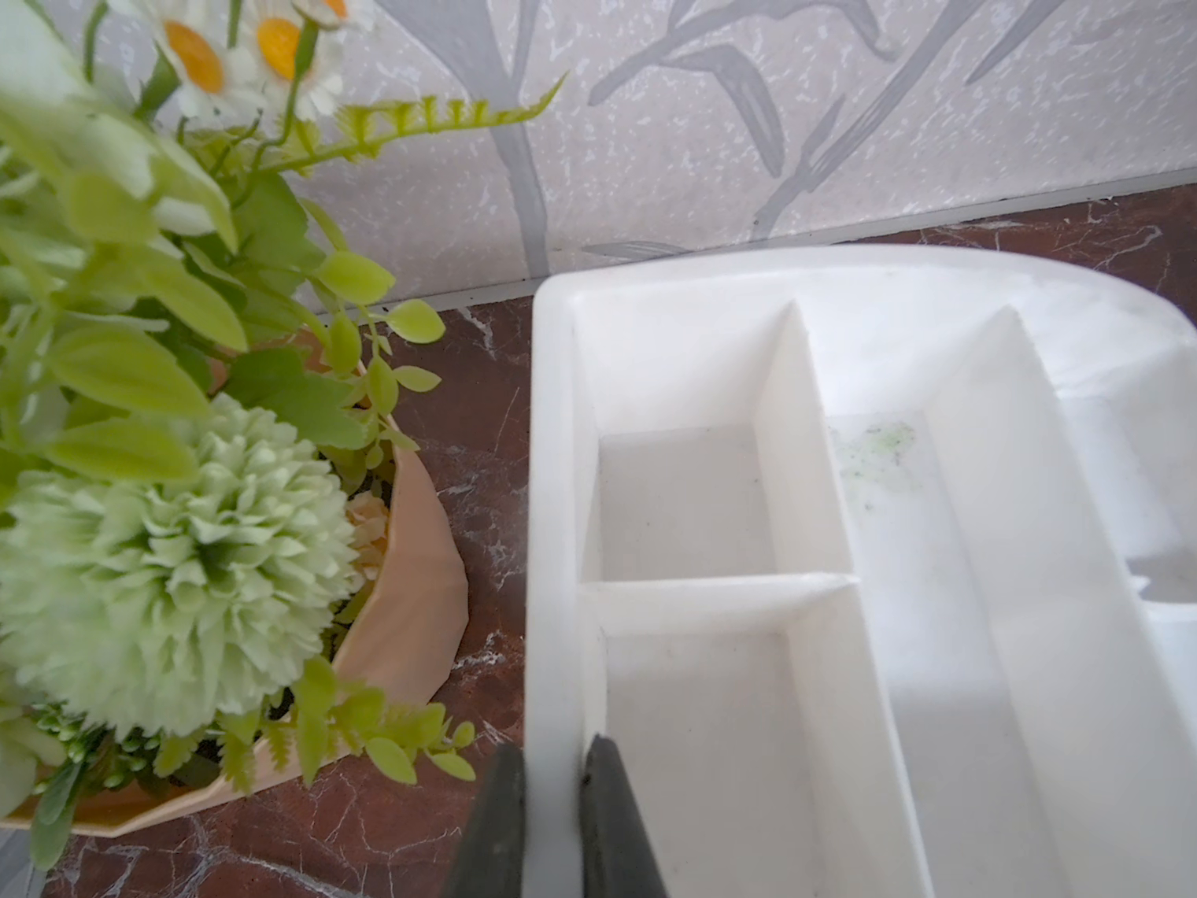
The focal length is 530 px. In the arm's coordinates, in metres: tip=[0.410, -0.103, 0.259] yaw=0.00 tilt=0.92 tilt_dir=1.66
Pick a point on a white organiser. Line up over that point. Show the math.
White organiser: pixel (925, 536)
Where the gripper would land: (558, 768)
Gap right in the picture ≈ 0.100 m
Gap up in the picture ≈ 0.053 m
Picture right, in the arm's axes = (cos(yaw), sin(yaw)) = (cos(0.00), sin(0.00)) = (1.000, 0.000)
Picture up, in the arm's axes = (-sin(yaw), cos(yaw)) = (0.000, 1.000)
Move = gap right × picture right + gap up × picture up = 0.100 × (1.000, 0.000) + 0.053 × (0.000, 1.000) = (0.100, 0.053) m
New position = tip + move = (0.410, -0.103) + (0.100, 0.053) = (0.510, -0.050) m
Distance to move = √(0.100² + 0.053²) = 0.113 m
Lined up before the move (within 0.02 m)? 0.113 ≥ 0.02, so no
